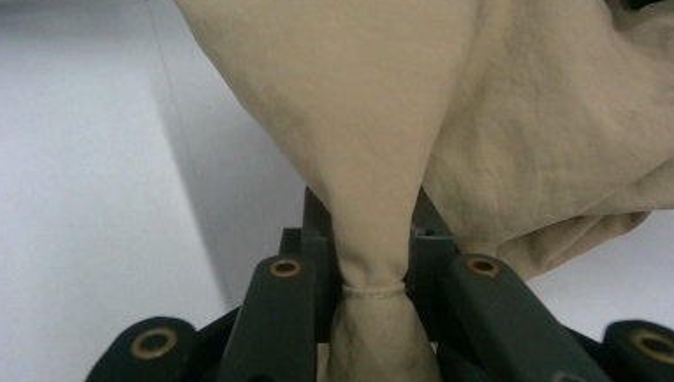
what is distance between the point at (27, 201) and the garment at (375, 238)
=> approximately 6.7 inches
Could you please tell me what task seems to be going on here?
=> The gripper seems to be handling a piece of cloth, perhaps to lift or fold it.
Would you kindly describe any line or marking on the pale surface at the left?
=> A thin, dark, straight line runs down the pale surface.
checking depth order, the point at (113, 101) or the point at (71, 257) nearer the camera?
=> the point at (71, 257)
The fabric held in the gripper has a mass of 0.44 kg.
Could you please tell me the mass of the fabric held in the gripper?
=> 0.44 kg
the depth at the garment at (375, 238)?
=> approximately 3.1 inches
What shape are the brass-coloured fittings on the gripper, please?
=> They are round rings with a dark hole in the middle.
